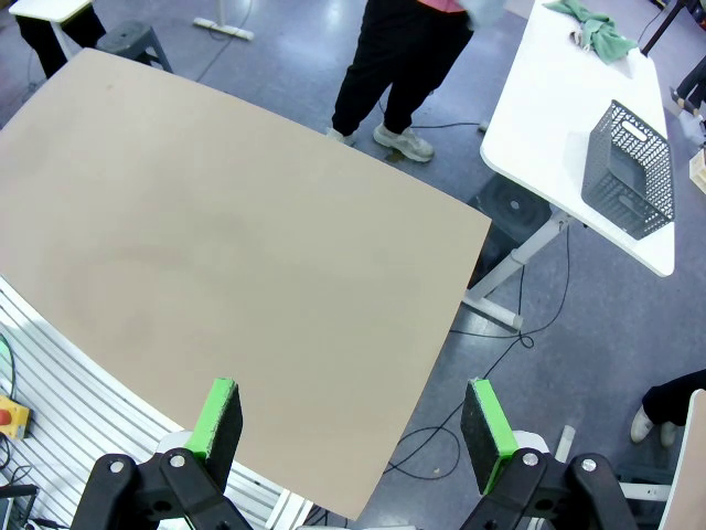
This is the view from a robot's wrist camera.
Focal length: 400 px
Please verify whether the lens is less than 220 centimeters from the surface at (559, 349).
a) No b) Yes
b) Yes
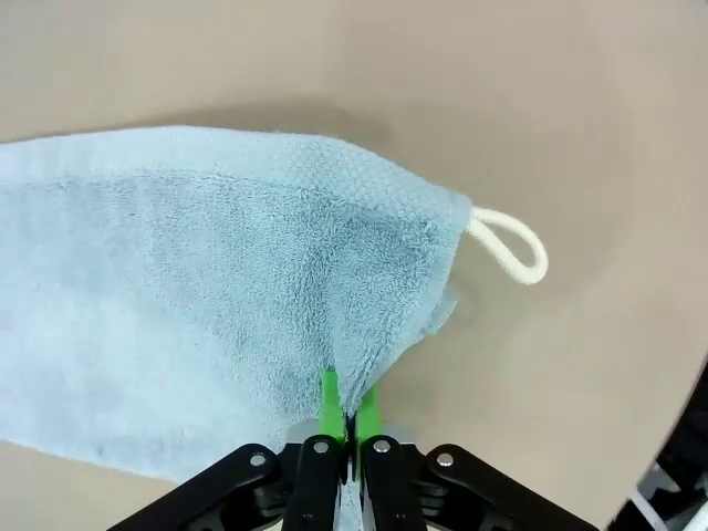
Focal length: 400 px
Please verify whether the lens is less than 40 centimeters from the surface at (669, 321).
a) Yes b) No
a) Yes
